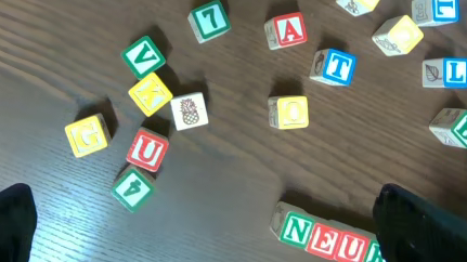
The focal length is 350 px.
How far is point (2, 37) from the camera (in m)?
0.33
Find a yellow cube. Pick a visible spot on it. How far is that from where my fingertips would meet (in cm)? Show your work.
Where the fingertips would meet: at (198, 205), depth ≈ 9.5 cm
Yellow cube: at (88, 134), depth ≈ 31.3 cm
Ahead = object depth - fingertip depth = 31.3 - 9.5 = 21.8 cm
Right of the fingertips ≈ -10.0 cm
Down from the fingertips ≈ 1.4 cm
Total distance = √(ahead² + right² + down²) = √(21.8² + (-10.0)² + 1.4²) = 24.0 cm
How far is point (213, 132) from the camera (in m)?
0.36
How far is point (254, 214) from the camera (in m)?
0.36
